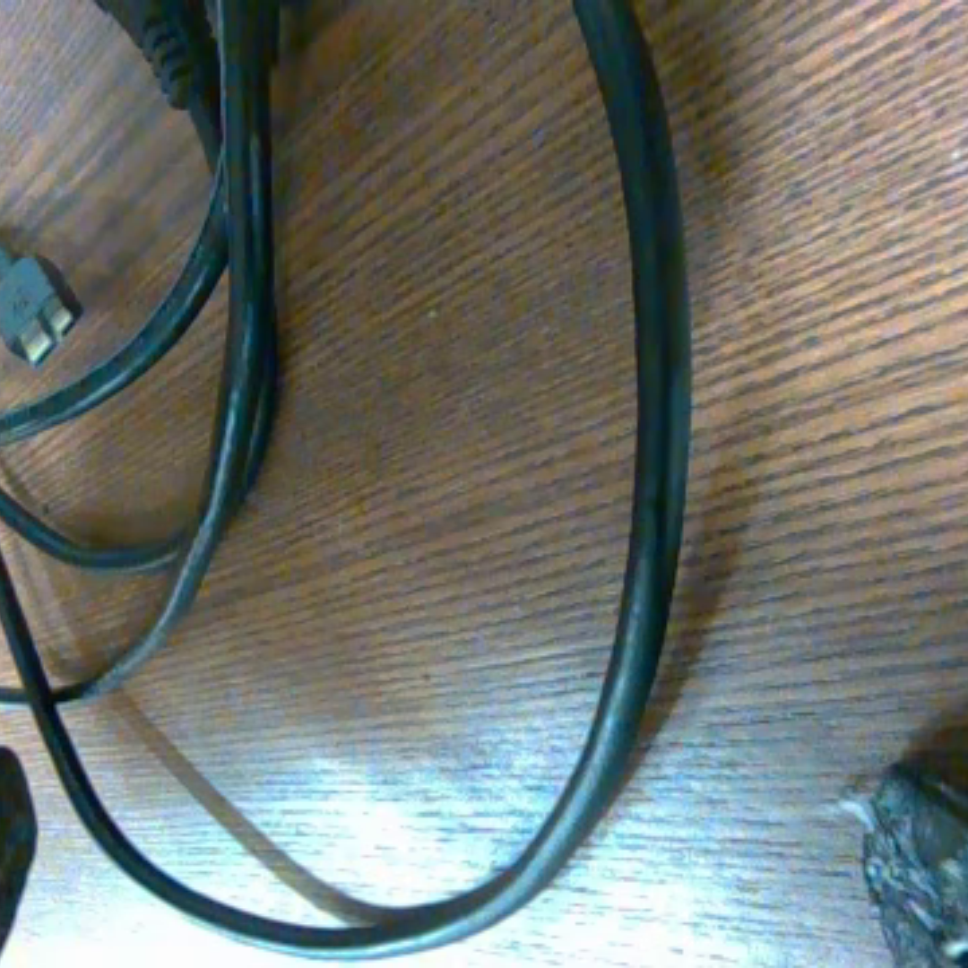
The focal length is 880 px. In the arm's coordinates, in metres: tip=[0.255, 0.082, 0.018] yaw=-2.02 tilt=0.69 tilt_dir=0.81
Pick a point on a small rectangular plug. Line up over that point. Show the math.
Small rectangular plug: pixel (25, 305)
Going straight down, the gripper lands at: (587, 707)
Gap right in the picture ≈ -0.140 m
Gap up in the picture ≈ 0.049 m
Picture right, in the arm's axes = (cos(yaw), sin(yaw)) = (cos(-2.02), sin(-2.02)) = (-0.434, -0.901)
Picture up, in the arm's axes = (-sin(yaw), cos(yaw)) = (0.901, -0.434)
Move = gap right × picture right + gap up × picture up = -0.140 × (-0.434, -0.901) + 0.049 × (0.901, -0.434) = (0.105, 0.105) m
Target = tip + move = (0.255, 0.082) + (0.105, 0.105) = (0.360, 0.187) m
Distance to move = √(0.105² + 0.105²) = 0.148 m
Lined up already (within 0.02 m)? 0.148 ≥ 0.02, so no
